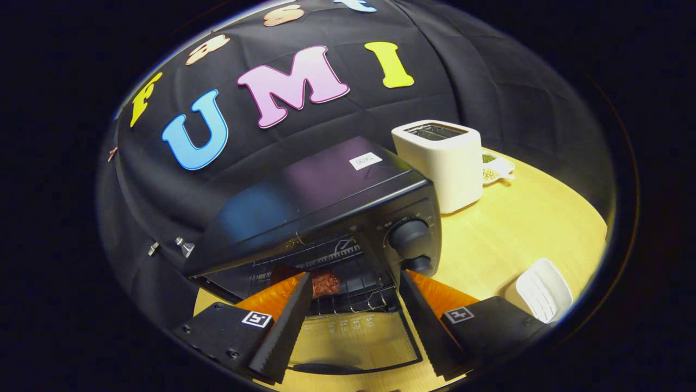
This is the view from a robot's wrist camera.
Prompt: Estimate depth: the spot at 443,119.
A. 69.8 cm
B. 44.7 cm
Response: A

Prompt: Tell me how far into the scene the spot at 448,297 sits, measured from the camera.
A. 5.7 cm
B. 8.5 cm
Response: B

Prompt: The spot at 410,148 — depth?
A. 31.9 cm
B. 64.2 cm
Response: A

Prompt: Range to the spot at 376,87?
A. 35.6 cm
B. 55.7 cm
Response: B

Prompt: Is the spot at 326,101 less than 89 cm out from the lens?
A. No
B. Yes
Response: B

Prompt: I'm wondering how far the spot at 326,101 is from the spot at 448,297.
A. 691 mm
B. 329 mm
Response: A

